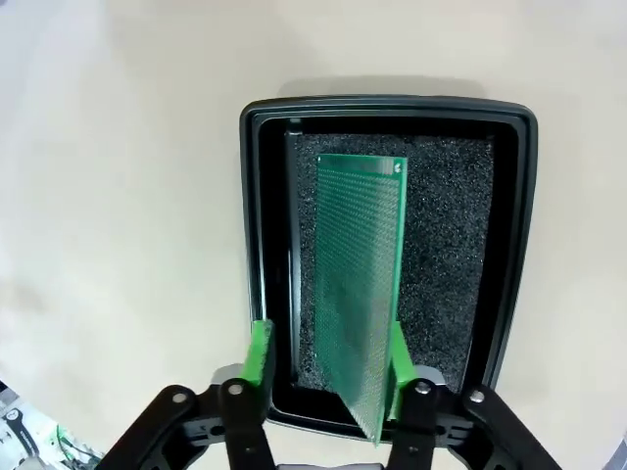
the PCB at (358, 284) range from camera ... 13.5 centimetres.
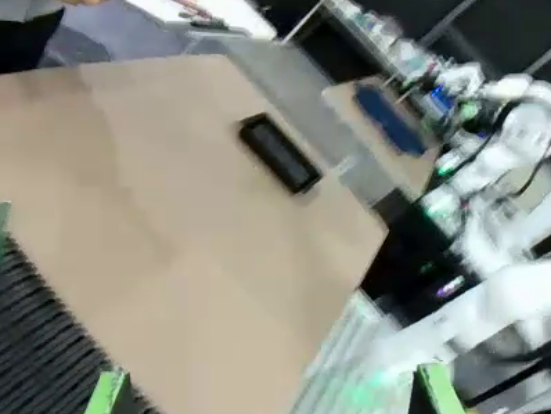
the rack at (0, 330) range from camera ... 38.4 centimetres.
